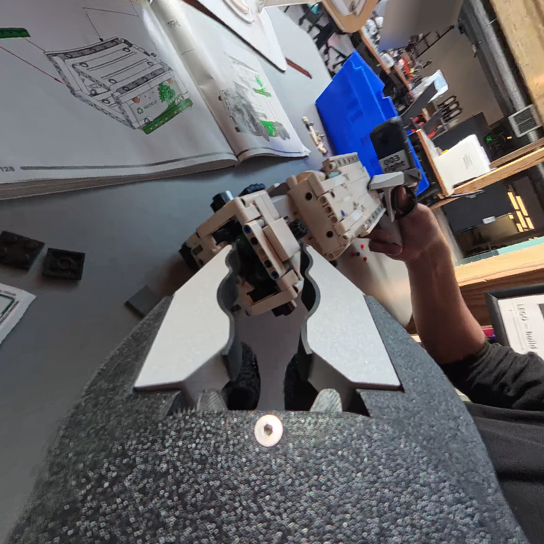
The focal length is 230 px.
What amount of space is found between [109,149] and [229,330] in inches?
6.68

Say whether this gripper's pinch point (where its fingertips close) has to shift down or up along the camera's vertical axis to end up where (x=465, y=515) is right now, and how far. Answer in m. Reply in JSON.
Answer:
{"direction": "down", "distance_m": 0.056}

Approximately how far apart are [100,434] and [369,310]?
0.285 feet

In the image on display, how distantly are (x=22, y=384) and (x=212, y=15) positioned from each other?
0.471m

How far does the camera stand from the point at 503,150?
4.957m

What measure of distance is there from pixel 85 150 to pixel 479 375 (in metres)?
0.603

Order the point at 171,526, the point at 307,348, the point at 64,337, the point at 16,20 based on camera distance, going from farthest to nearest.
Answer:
1. the point at 16,20
2. the point at 64,337
3. the point at 307,348
4. the point at 171,526

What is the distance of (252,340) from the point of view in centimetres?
20.0

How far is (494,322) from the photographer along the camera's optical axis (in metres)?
0.606

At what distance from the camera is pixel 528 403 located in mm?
333

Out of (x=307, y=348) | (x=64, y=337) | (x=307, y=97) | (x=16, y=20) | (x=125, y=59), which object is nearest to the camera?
(x=307, y=348)

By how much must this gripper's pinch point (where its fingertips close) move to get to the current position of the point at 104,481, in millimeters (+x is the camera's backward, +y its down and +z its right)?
(110, 54, -31)

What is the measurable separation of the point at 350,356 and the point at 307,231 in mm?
120

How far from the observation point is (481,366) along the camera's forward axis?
40.2cm

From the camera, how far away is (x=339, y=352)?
71 mm

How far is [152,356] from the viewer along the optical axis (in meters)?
0.069

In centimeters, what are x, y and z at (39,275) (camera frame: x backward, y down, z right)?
(-12.2, 0.2, -12.4)

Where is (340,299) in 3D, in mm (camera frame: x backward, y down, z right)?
(-93, 11, 28)

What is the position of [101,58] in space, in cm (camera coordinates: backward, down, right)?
(-17.7, -16.6, -13.2)

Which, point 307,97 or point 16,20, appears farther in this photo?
point 307,97

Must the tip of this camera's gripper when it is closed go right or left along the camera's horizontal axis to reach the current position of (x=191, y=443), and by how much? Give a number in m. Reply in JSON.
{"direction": "left", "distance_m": 0.017}

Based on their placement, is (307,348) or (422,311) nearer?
(307,348)

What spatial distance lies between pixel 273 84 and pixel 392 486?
496 millimetres

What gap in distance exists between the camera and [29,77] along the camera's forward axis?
0.469 feet

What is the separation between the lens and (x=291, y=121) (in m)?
0.391

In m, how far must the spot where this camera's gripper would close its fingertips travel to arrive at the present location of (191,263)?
0.065
